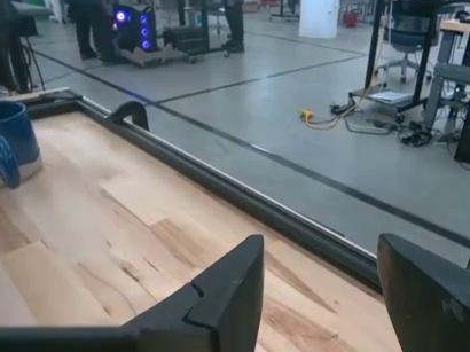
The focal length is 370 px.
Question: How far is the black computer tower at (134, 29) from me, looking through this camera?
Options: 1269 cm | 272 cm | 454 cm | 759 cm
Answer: 454 cm

